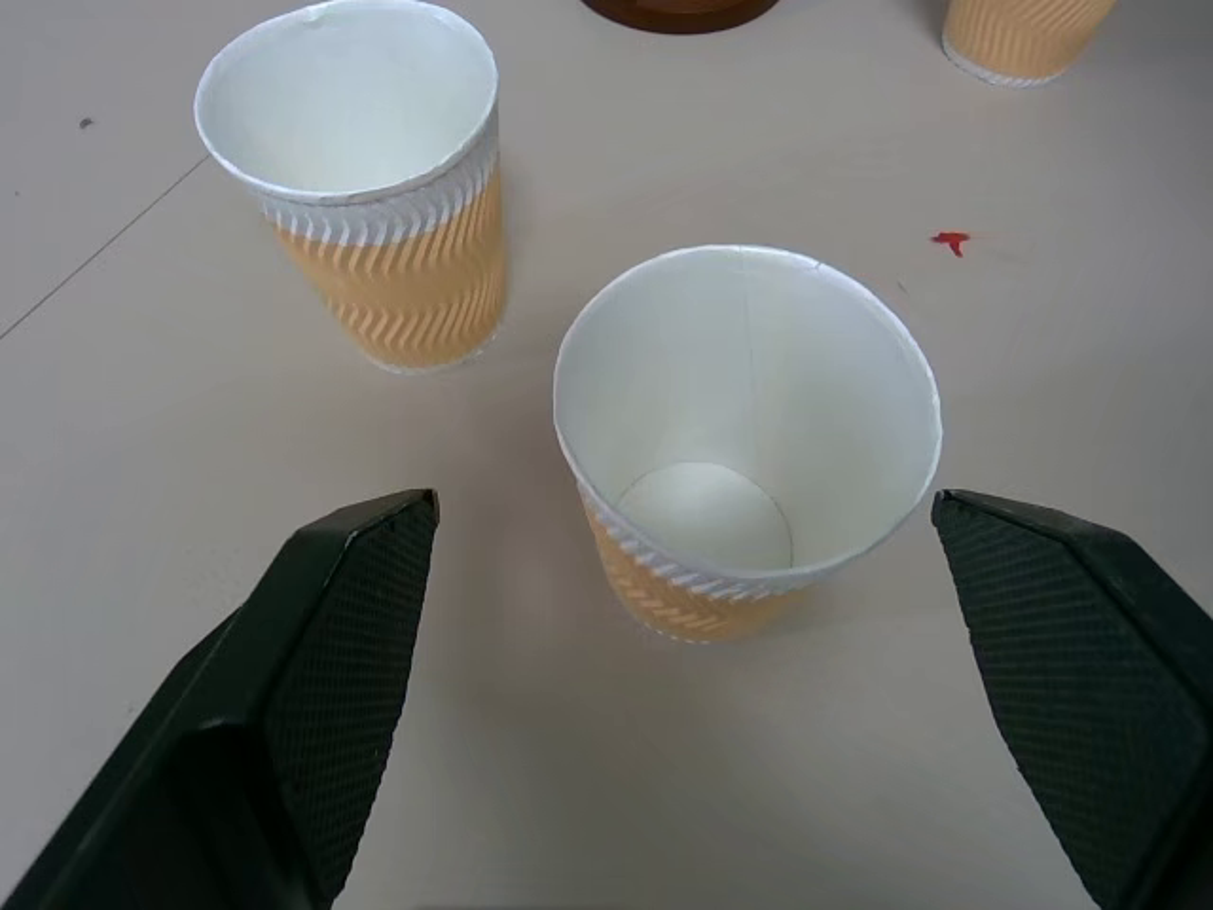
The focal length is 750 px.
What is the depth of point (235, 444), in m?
0.237
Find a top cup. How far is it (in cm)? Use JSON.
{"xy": [347, 109], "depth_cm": 21.5}
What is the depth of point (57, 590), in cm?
21.6
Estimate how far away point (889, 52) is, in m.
0.317
